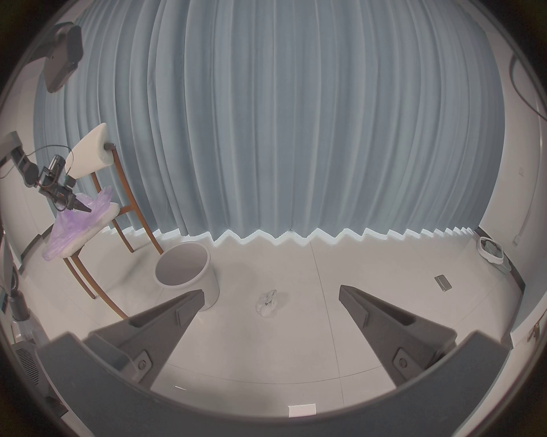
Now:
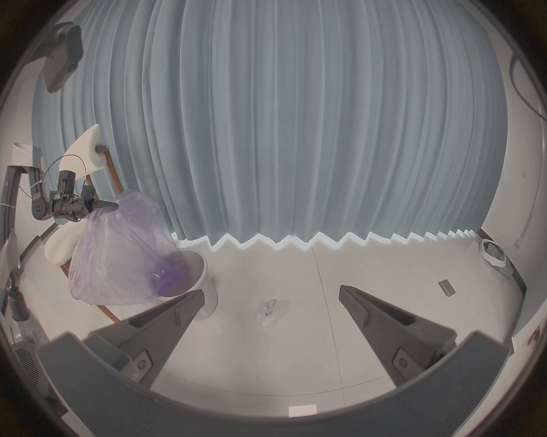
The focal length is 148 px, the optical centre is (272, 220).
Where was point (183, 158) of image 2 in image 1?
[187, 156]
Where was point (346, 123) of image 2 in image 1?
[342, 123]
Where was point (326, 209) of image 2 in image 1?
[323, 206]
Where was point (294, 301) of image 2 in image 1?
[292, 293]
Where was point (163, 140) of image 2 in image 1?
[168, 140]
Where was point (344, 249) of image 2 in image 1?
[341, 244]
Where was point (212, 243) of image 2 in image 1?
[214, 238]
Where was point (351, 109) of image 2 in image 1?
[346, 110]
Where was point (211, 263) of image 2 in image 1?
[213, 257]
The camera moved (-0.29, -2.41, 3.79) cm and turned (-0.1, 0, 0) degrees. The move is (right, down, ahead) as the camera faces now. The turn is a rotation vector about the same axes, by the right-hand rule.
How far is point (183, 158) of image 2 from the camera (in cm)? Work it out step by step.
In image 1: (187, 156)
Lens distortion: too large to triangulate
Depth ≈ 67.7 cm
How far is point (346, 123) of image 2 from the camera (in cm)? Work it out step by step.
In image 1: (342, 123)
Lens distortion: too large to triangulate
Depth ≈ 56.5 cm
